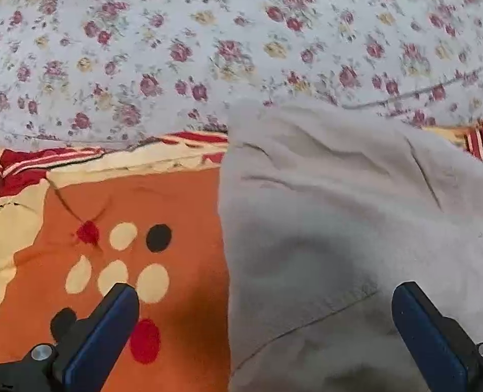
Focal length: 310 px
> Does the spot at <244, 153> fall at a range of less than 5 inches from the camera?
no
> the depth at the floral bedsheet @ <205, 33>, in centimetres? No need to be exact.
about 36 centimetres
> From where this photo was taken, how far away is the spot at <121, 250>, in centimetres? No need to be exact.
about 27 centimetres
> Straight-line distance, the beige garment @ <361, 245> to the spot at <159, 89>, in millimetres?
about 322 millimetres
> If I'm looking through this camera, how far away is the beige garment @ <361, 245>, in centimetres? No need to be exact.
about 17 centimetres
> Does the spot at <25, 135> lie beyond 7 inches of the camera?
yes
